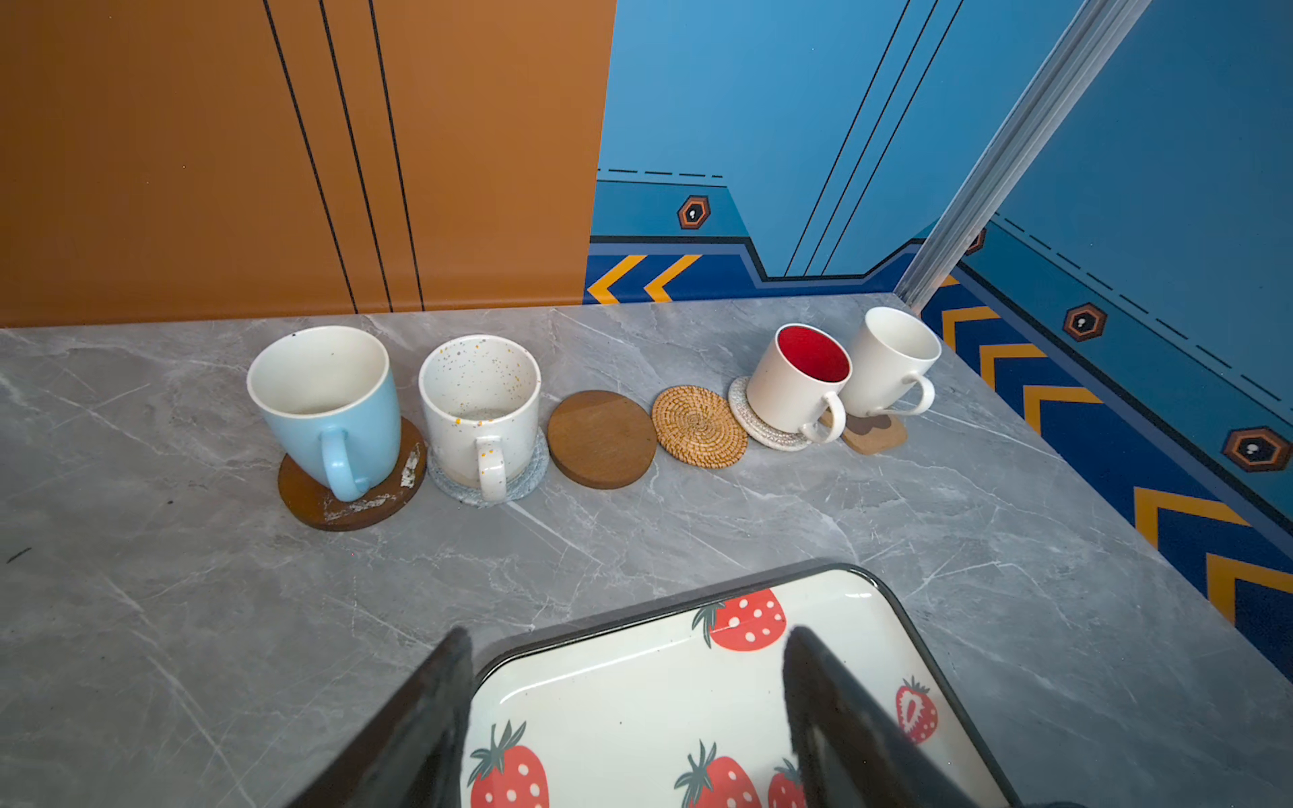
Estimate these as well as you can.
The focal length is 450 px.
will need to grip the speckled white mug at (480, 402), how wide is it
(A) 176 millimeters
(B) 81 millimeters
B

The tan rattan round at (700, 426): how wide?
(A) 73 millimeters
(B) 108 millimeters
(C) 160 millimeters
(D) 49 millimeters
B

Need to know how long the speckled white mug at (480, 402) is before moving on.
(A) 134 millimeters
(B) 232 millimeters
A

Range to the cream white mug at (889, 364)?
(A) 168 millimeters
(B) 469 millimeters
(C) 237 millimeters
(D) 333 millimeters
B

Of the white woven round at (760, 429) and the grey woven round at (528, 477), which sits deeper in the scene?
(A) the grey woven round
(B) the white woven round
B

What's the depth of the red-lined mug at (793, 392) in this frame?
(A) 116 millimeters
(B) 457 millimeters
(C) 230 millimeters
B

